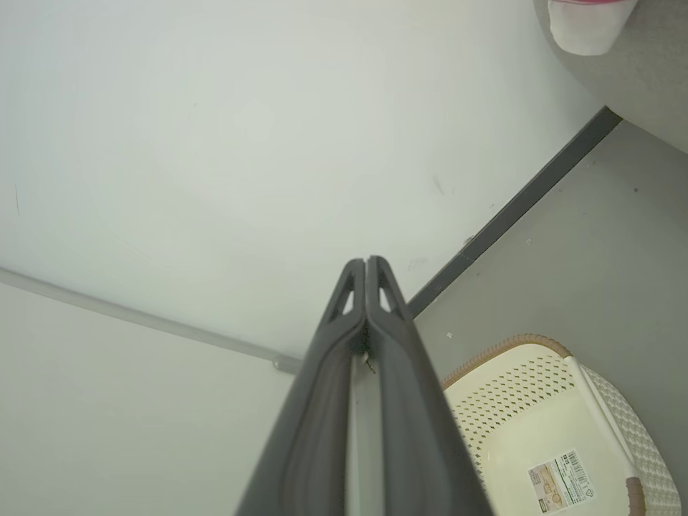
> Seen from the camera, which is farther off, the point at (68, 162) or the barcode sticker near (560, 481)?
the point at (68, 162)
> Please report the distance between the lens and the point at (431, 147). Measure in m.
~0.568 m
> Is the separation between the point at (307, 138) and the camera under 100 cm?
yes
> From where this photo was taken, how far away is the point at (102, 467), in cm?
~59.4 cm
